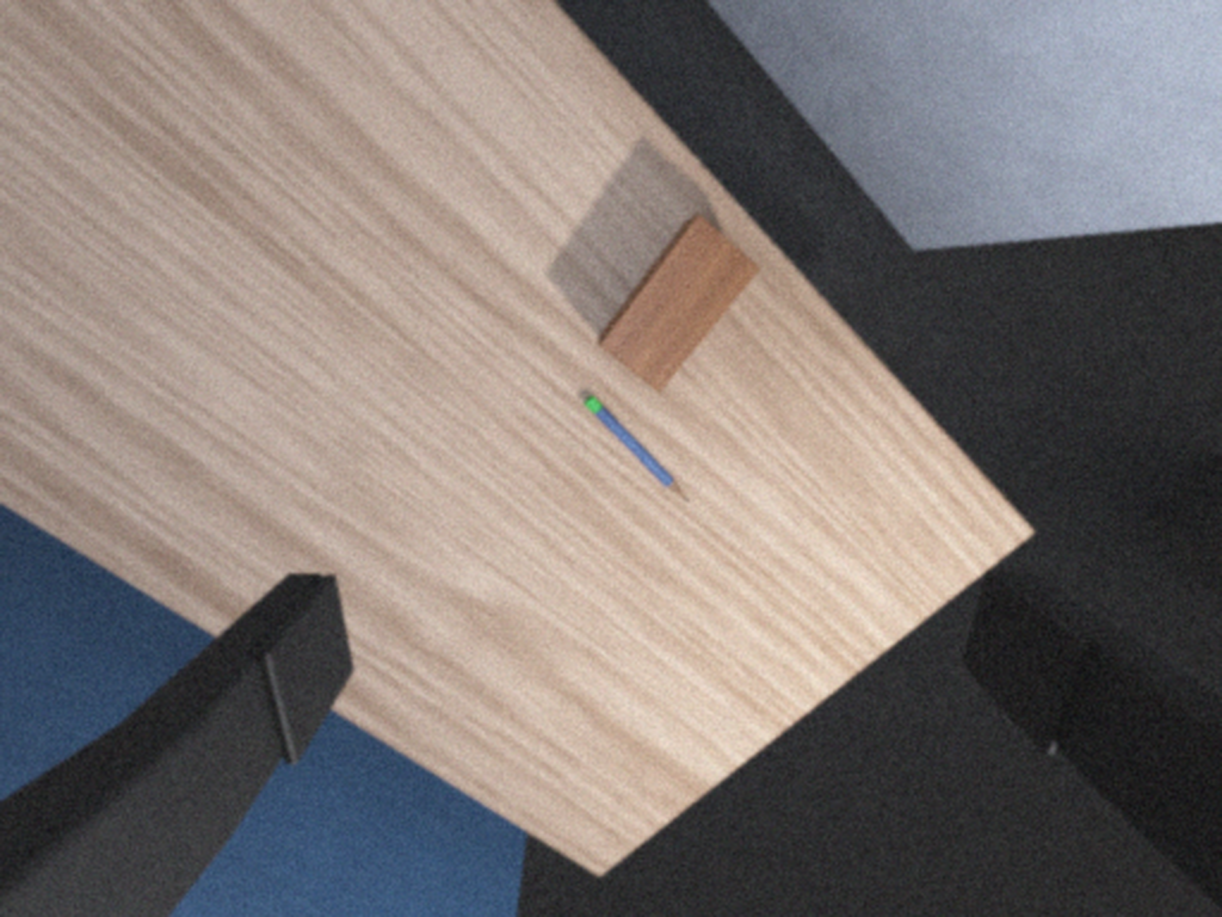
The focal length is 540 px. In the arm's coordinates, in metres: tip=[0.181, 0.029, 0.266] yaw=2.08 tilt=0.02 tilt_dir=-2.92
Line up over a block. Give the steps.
Block: pixel (676, 302)
Where the gripper would land: (612, 358)
Gap right in the image ≈ 0.036 m
Gap up in the image ≈ 0.040 m
Image right, in the arm's axes = (cos(yaw), sin(yaw)) = (cos(2.08), sin(2.08)) = (-0.487, 0.873)
Image up, in the arm's axes = (-sin(yaw), cos(yaw)) = (-0.873, -0.487)
Move = gap right · image right + gap up · image up = 0.036 · (-0.487, 0.873) + 0.040 · (-0.873, -0.487) = (-0.052, 0.012) m
Target = tip + move = (0.181, 0.029) + (-0.052, 0.012) = (0.129, 0.041) m
Length of the move = √((-0.052)² + 0.012²) = 0.053 m
Lined up to begin with (within 0.02 m)? 0.053 ≥ 0.02, so no
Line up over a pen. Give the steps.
Pen: pixel (633, 445)
Where the gripper would land: (612, 358)
Gap right in the image ≈ 0.015 m
Gap up in the image ≈ -0.062 m
Image right, in the arm's axes = (cos(yaw), sin(yaw)) = (cos(2.08), sin(2.08)) = (-0.487, 0.873)
Image up, in the arm's axes = (-sin(yaw), cos(yaw)) = (-0.873, -0.487)
Move = gap right · image right + gap up · image up = 0.015 · (-0.487, 0.873) + (-0.062) · (-0.873, -0.487) = (0.047, 0.043) m
Target = tip + move = (0.181, 0.029) + (0.047, 0.043) = (0.228, 0.072) m
Length of the move = √(0.047² + 0.043²) = 0.064 m
Lined up to begin with (within 0.02 m)? 0.064 ≥ 0.02, so no
